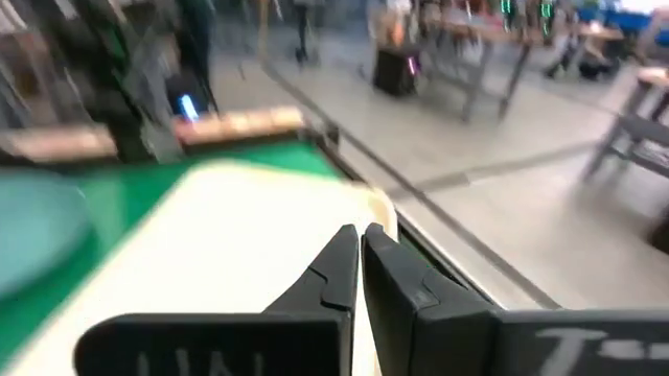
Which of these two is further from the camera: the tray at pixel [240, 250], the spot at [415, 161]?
the spot at [415, 161]
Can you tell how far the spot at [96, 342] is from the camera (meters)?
0.035 meters
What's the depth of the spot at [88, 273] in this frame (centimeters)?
40.4 centimeters
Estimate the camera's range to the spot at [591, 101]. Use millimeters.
4016 millimeters
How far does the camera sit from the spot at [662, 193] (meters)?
2.370 meters
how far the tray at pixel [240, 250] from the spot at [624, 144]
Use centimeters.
294.4 centimeters
